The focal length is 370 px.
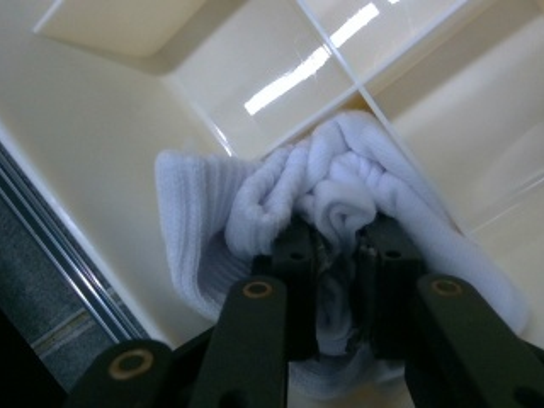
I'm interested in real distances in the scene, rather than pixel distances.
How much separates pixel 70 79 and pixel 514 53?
130 millimetres

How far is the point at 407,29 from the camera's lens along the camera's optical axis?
0.382 ft

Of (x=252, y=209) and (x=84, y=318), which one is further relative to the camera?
(x=84, y=318)

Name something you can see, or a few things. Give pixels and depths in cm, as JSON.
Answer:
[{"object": "white knitted sock", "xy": [339, 199], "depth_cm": 8.9}]

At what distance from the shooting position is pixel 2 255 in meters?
1.049

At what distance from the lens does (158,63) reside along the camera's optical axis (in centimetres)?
13.9

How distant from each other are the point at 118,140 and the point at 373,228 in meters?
0.072

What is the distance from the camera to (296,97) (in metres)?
0.131

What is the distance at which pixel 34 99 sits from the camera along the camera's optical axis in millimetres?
87

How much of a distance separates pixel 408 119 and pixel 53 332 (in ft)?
3.981

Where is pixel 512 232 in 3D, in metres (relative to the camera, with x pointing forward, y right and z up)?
(0.119, 0.081, -0.010)

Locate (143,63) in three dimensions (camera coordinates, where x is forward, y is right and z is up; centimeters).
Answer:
(13.6, -4.6, 5.1)

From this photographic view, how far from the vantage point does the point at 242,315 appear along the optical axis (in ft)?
0.211

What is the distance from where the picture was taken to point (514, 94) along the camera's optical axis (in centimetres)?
11.2

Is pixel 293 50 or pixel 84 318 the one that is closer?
pixel 293 50

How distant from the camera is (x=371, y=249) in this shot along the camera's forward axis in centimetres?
8.1

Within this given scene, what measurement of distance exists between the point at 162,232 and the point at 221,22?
87 mm

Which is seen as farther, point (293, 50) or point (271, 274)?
point (293, 50)
